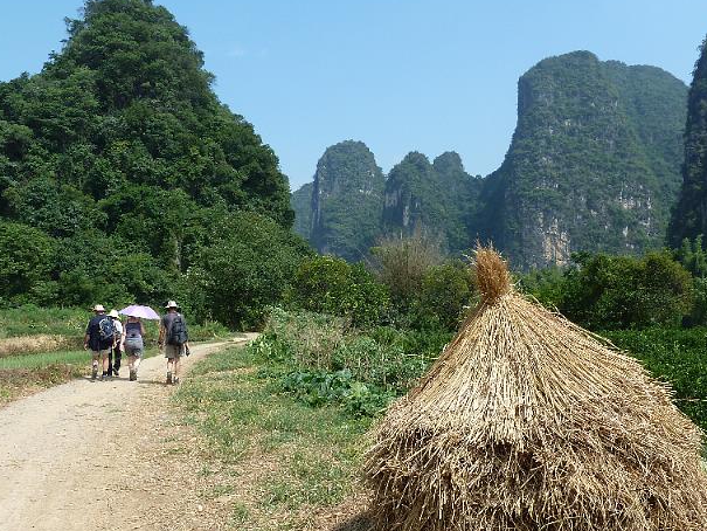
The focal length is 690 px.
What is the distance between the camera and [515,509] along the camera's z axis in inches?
143

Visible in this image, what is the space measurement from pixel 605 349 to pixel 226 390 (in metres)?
8.42

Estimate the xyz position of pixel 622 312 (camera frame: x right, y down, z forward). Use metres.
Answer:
(10.88, 1.92, 27.24)

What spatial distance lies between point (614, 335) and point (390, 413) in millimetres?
14131

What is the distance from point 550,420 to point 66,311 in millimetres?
33351

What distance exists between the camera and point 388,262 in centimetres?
3164

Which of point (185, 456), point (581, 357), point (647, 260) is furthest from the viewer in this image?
point (647, 260)

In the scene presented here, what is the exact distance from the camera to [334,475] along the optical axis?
6534 millimetres

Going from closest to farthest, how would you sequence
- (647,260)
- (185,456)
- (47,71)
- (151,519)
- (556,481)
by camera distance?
1. (556,481)
2. (151,519)
3. (185,456)
4. (647,260)
5. (47,71)

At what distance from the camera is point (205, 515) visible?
5793mm

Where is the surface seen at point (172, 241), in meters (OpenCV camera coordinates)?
(-11.17, -1.45, 43.06)

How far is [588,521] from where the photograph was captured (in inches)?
141

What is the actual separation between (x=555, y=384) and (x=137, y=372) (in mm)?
12936

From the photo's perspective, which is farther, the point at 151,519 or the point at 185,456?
the point at 185,456

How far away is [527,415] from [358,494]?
102 inches

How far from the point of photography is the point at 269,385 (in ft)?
38.5

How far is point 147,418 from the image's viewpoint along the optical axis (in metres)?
10.1

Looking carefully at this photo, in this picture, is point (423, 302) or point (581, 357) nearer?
point (581, 357)

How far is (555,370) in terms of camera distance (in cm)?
415

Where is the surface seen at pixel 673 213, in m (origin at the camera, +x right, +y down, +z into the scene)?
(35.09, -5.69, 74.02)

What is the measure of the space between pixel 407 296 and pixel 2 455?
2270cm

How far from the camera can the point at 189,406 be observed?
10.6m

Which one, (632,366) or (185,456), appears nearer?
(632,366)
